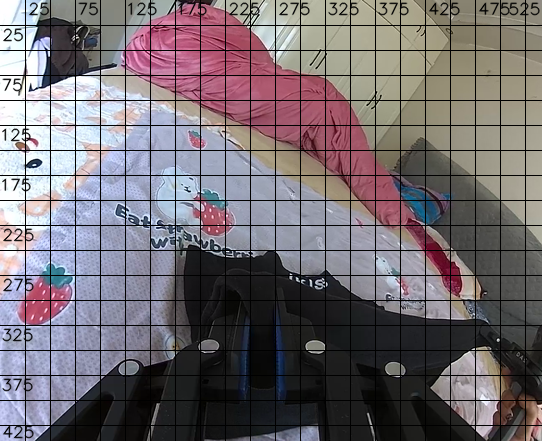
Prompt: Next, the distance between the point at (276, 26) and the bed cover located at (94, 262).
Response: Around 266.5 centimetres, point to point.

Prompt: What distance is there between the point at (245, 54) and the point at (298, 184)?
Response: I'd say 76.4 centimetres.

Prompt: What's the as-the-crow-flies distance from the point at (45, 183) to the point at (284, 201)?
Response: Around 51.4 centimetres.

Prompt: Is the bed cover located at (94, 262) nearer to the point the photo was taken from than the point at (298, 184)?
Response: yes

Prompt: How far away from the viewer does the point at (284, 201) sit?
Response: Close to 63.2 centimetres.

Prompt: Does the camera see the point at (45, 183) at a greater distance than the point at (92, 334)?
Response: yes

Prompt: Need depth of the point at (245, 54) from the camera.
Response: It's 106.1 centimetres away.

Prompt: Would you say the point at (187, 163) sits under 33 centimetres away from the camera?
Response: no

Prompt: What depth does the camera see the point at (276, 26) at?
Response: Maybe 201.7 centimetres.

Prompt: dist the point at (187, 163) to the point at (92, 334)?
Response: Estimated: 39.8 centimetres.

